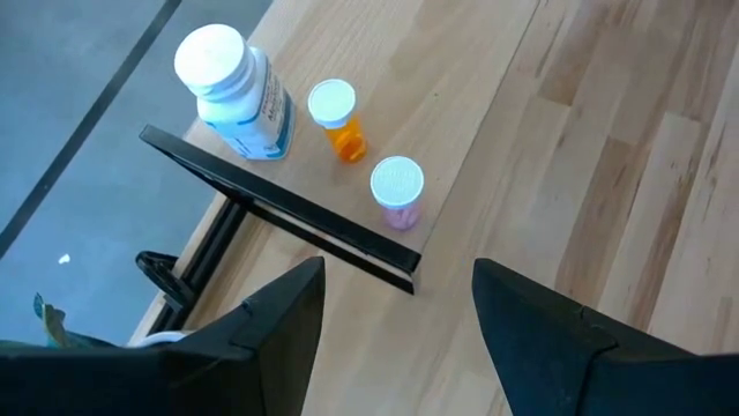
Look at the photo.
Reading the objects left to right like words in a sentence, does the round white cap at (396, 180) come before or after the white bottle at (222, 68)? after
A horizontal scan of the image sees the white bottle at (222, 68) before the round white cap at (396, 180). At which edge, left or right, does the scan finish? right
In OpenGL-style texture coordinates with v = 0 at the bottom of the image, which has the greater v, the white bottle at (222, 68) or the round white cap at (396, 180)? the white bottle
